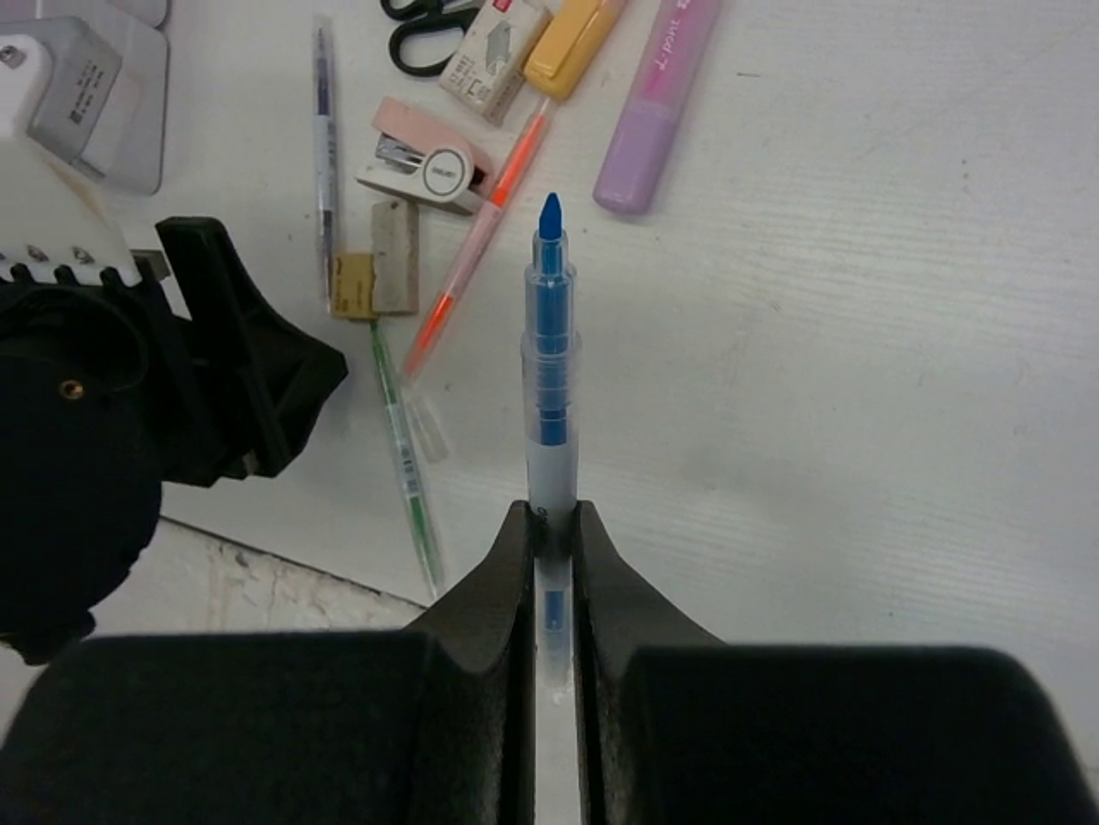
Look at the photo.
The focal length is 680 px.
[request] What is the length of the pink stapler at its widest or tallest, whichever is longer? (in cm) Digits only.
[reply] 5.7
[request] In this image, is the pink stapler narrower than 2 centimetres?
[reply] no
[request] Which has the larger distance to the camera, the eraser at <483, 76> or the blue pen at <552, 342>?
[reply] eraser
